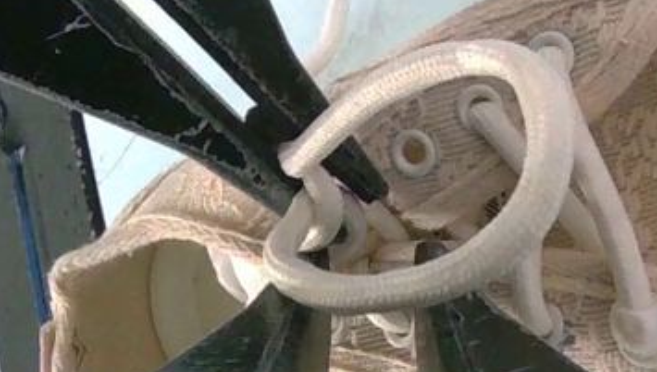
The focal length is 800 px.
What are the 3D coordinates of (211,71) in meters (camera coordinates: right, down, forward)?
(-0.031, -0.031, 0.214)

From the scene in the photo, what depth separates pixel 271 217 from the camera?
166 millimetres

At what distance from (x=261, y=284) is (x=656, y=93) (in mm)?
89

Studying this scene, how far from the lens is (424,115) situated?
149mm

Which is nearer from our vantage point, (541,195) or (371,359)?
(541,195)

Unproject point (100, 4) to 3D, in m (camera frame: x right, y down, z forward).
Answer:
(-0.028, -0.023, 0.100)

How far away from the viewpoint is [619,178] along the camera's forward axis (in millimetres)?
146

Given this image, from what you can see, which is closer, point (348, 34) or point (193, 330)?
point (193, 330)

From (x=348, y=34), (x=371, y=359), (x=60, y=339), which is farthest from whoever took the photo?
(x=348, y=34)

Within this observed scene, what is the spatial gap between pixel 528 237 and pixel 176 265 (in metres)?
0.131

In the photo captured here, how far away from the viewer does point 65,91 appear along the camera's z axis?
0.104m

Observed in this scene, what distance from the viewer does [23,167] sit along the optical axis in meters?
0.394

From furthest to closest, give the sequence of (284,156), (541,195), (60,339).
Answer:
(60,339) > (284,156) > (541,195)

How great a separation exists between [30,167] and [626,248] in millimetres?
325

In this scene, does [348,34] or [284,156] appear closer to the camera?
[284,156]

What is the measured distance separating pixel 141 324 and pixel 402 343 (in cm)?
8.6

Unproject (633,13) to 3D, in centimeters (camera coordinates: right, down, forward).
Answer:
(4.9, -2.7, 12.3)

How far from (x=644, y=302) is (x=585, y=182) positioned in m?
0.022

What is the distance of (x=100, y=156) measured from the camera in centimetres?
34.5

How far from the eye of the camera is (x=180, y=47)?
0.391 feet

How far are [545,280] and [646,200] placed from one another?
0.026 meters

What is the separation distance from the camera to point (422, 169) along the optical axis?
0.150 metres

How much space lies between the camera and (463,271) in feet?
0.313
